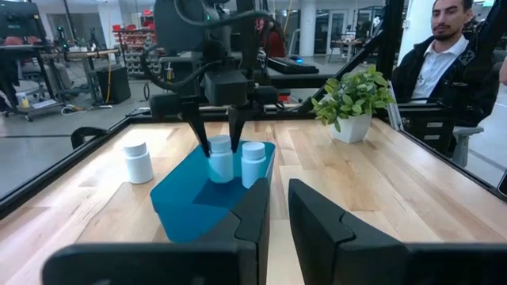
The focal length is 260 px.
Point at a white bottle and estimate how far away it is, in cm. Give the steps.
Pixel: (254, 147)
Edge pixels: (242, 165), (261, 165)
Apparent span = 261 - 242 = 19 px
Real span: about 3.0 cm
Distance from the camera = focal length * real span / apparent span = 260 * 3.0 / 19 = 41.1 cm
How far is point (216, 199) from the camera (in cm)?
40.1
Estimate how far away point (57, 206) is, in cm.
40.7
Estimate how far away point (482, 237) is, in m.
0.32
